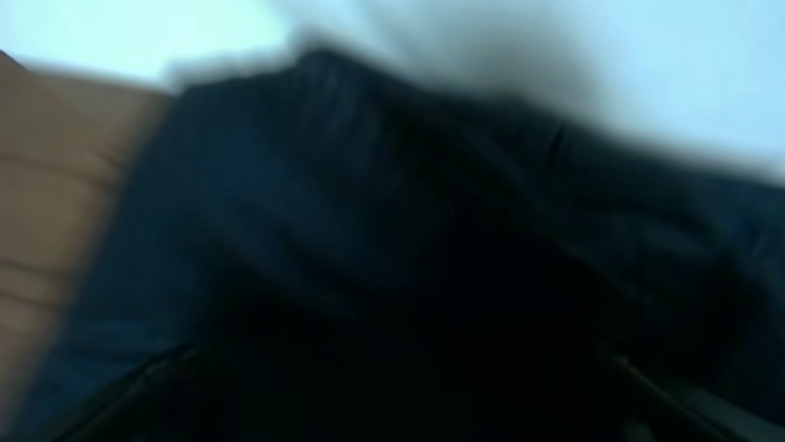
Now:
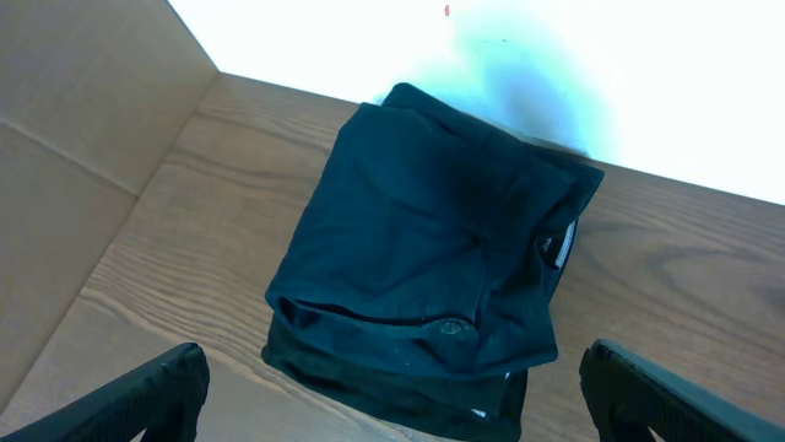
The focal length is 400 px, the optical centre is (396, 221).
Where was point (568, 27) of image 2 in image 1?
out of view
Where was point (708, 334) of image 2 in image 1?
out of view
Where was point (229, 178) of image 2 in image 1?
out of view
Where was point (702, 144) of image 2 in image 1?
out of view
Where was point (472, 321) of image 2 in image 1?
out of view
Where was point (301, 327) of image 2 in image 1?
out of view
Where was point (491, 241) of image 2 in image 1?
out of view
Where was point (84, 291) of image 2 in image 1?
out of view
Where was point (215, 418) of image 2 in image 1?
out of view
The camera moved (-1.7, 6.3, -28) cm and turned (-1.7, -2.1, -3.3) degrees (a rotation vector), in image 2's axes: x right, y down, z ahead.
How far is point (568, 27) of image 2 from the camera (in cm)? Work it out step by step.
Match in image 1: out of view, so can't triangulate
Depth by eye: about 31.4 cm
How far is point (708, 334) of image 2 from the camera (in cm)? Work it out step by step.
Match in image 1: out of view, so can't triangulate
Depth by eye: about 37.7 cm
